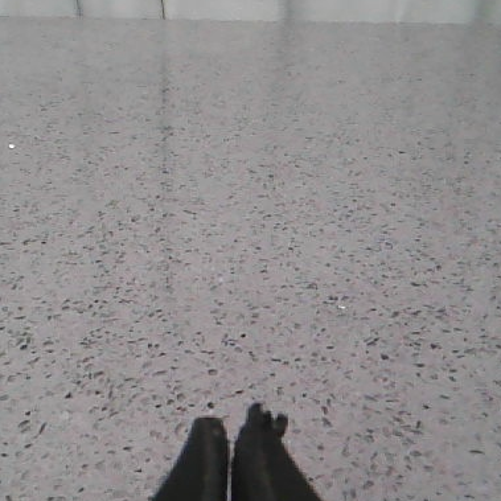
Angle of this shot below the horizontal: 32°
